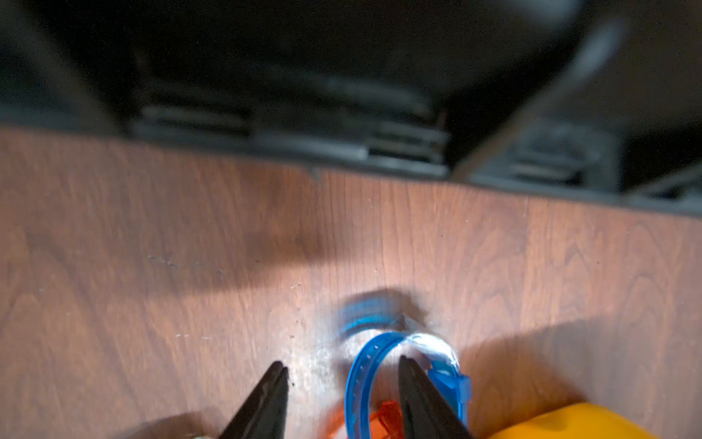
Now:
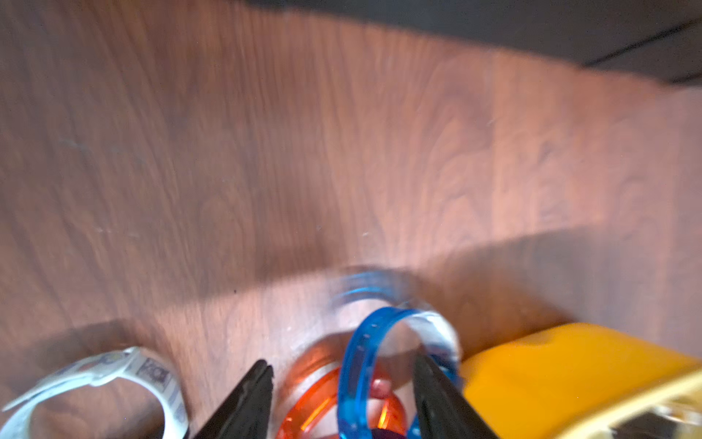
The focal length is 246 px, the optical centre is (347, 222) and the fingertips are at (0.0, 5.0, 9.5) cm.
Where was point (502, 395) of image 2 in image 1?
out of view
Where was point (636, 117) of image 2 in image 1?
[648, 222]
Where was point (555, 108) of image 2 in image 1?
[582, 217]
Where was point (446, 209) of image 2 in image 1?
[481, 306]
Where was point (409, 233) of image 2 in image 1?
[449, 328]
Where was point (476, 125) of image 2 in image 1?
[514, 233]
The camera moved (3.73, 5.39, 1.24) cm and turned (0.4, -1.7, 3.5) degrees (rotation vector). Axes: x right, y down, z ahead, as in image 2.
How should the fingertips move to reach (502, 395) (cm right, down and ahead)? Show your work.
Same point in image 1: out of view, so can't triangulate
Depth: about 12.1 cm
Right of the camera: about 7.7 cm
Down from the camera: about 8.0 cm
From the fingertips = (right, down, depth) - fingertips = (7.7, 8.0, 12.1) - (0.0, 5.0, 9.5) = (7.7, 3.0, 2.6) cm
Between the fingers? no
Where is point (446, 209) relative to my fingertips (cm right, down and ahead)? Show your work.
Same point in image 1: (481, 306)
Lens distortion: small
Without the rotation = (481, 306) rotated by (-0.4, 1.7, -3.5) degrees = (496, 301)
Parallax in y = 301 - 209 = 92 px
Pixels from centre = 301 - 222 = 79 px
Depth = (focal length * move down - pixels from centre * move ahead) / parallax = (246 * 5.39 - 79 * 1.24) / 92 = (1325.94 - 97.96) / 92 = 1227.98 / 92 = 13.3 cm
Right of the camera = (x - centre x) * depth / focal length = (446 - 347) * 13.3 / 246 = 5.4 cm
Down from the camera = (y - centre y) * depth / focal length = (209 - 222) * 13.3 / 246 = -0.7 cm
From the fingertips = (right, down, depth) - fingertips = (5.4, -0.7, 13.3) - (0.0, 5.0, 9.5) = (5.4, -5.7, 3.8) cm
Between the fingers? no
